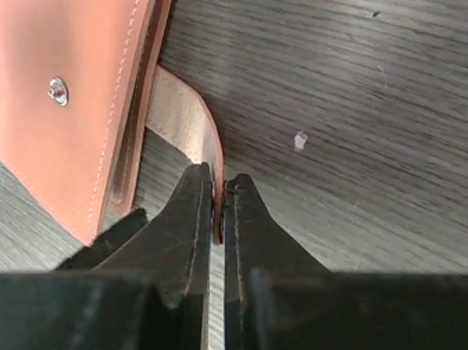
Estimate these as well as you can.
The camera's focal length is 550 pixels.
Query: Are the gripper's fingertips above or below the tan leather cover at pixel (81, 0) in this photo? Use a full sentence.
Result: In the photo, the gripper's fingertips are below the tan leather cover at pixel (81, 0).
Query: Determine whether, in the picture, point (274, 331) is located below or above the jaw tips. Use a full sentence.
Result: In the picture, point (274, 331) is below the jaw tips.
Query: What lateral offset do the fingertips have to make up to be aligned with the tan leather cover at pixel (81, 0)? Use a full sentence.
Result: Taken left-right from the claw, the tan leather cover at pixel (81, 0) is located 0.039 meters to the left.
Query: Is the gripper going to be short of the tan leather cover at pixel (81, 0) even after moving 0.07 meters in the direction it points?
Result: no
